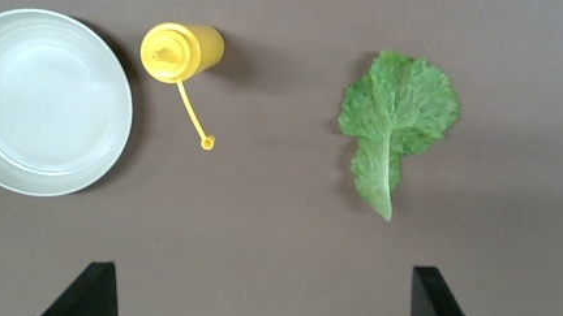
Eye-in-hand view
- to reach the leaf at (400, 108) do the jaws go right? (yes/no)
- yes
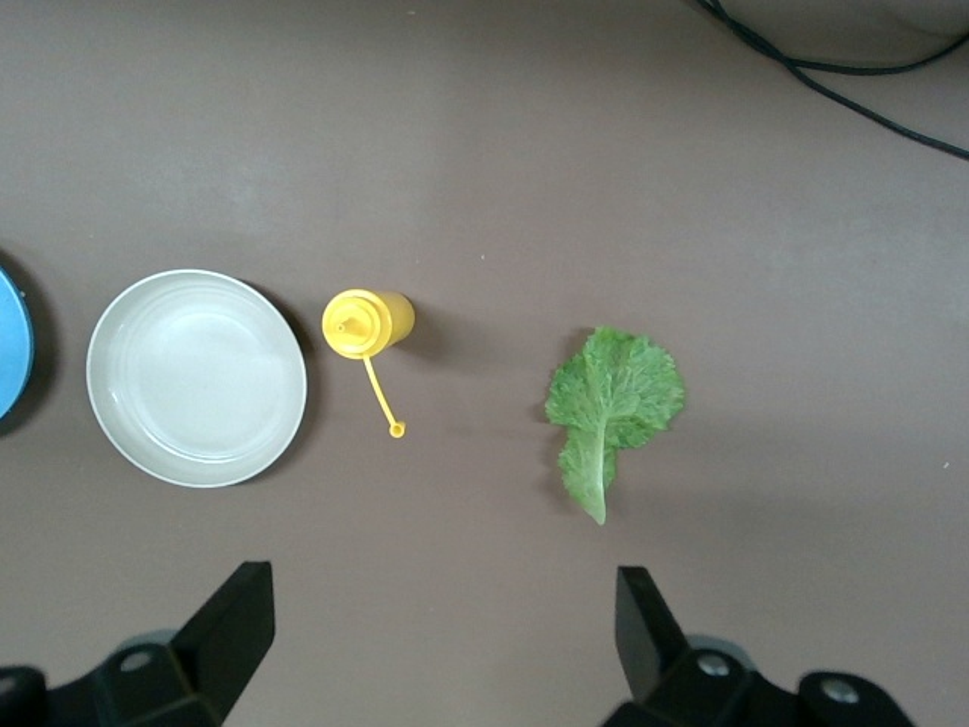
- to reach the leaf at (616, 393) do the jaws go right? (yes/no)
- yes
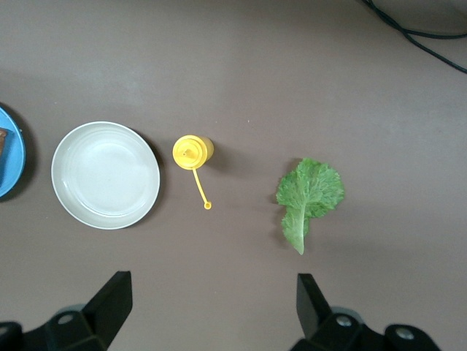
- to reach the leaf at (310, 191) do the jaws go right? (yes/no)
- yes
